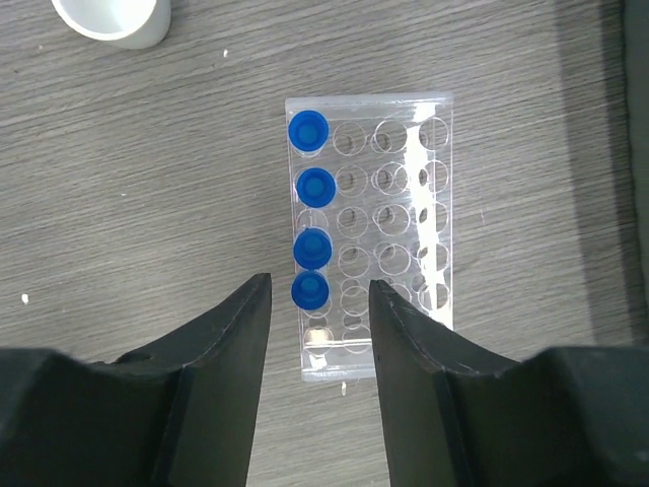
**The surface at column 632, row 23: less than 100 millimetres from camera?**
nope

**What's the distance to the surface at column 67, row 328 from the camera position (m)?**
0.221 metres

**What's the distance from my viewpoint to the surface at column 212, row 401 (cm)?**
7.8 centimetres

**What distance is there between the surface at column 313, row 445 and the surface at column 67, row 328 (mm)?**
157 millimetres

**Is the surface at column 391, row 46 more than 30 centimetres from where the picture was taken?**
nope

